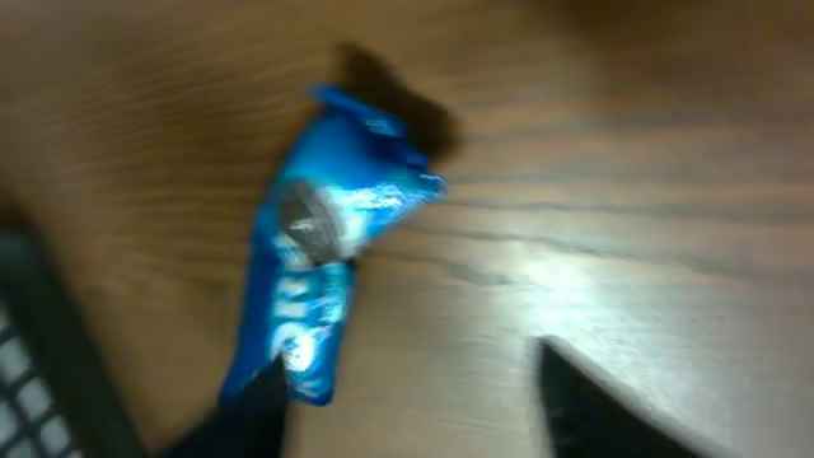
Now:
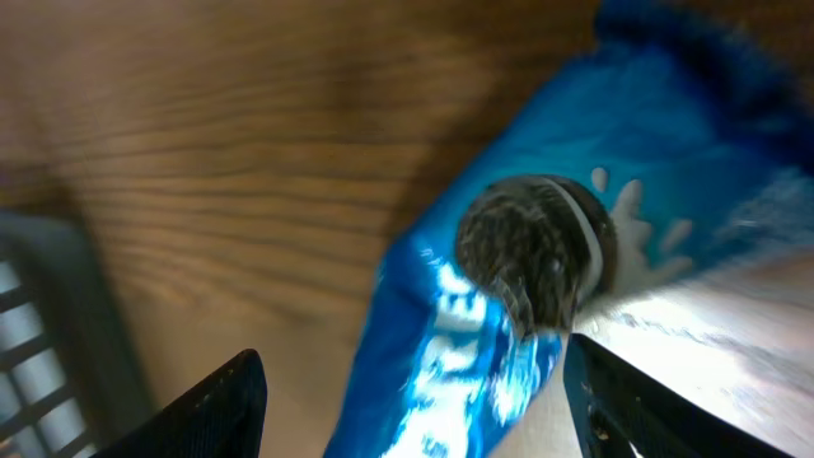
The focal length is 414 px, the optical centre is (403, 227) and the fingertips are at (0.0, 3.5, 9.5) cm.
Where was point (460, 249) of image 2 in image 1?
[282, 223]
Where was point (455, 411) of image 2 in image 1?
[299, 319]
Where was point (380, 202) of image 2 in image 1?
[251, 198]
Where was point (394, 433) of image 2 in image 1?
[267, 335]
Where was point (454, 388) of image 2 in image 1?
[297, 305]
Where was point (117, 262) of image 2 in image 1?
[73, 264]
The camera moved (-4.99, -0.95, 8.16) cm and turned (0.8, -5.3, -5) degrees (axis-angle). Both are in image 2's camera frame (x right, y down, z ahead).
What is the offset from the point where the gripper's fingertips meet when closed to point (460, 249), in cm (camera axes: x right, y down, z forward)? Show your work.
Match in image 1: (282, 223)
Lens distortion: small
Without the rotation = (282, 223) rotated by (-0.8, 5.3, 5) degrees = (323, 220)
Shift in x = 323 - 460 = -137 px
Pixels from centre = 323 - 403 = -80 px
Depth = (focal length * move right - pixels from centre * move ahead) / shift = (414 * (-4.99) - (-80) * 8.16) / (-137) = (-2065.86 - (-652.8)) / (-137) = -1413.06 / (-137) = 10.3 cm
Right of the camera = (x - centre x) * depth / focal length = (460 - 403) * 10.3 / 414 = 1.4 cm
Down from the camera = (y - centre y) * depth / focal length = (249 - 227) * 10.3 / 414 = 0.5 cm
From the fingertips = (right, down, depth) - fingertips = (1.4, 0.5, 10.3) - (0.0, 3.5, 9.5) = (1.4, -3.0, 0.8) cm
Would the fingertips close on that exact spot? no
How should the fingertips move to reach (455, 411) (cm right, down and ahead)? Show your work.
Match in image 1: (299, 319)
Lens distortion: small
Without the rotation = (299, 319) rotated by (-0.8, 5.3, 5) degrees = (331, 316)
Shift in x = 331 - 455 = -124 px
Pixels from centre = 331 - 403 = -72 px
Depth = (focal length * move right - pixels from centre * move ahead) / shift = (414 * (-4.99) - (-72) * 8.16) / (-124) = (-2065.86 - (-587.52)) / (-124) = -1478.34 / (-124) = 11.9 cm
Right of the camera = (x - centre x) * depth / focal length = (455 - 403) * 11.9 / 414 = 1.5 cm
Down from the camera = (y - centre y) * depth / focal length = (411 - 227) * 11.9 / 414 = 5.3 cm
From the fingertips = (right, down, depth) - fingertips = (1.5, 5.3, 11.9) - (0.0, 3.5, 9.5) = (1.5, 1.8, 2.4) cm
Would the fingertips close on that exact spot? no
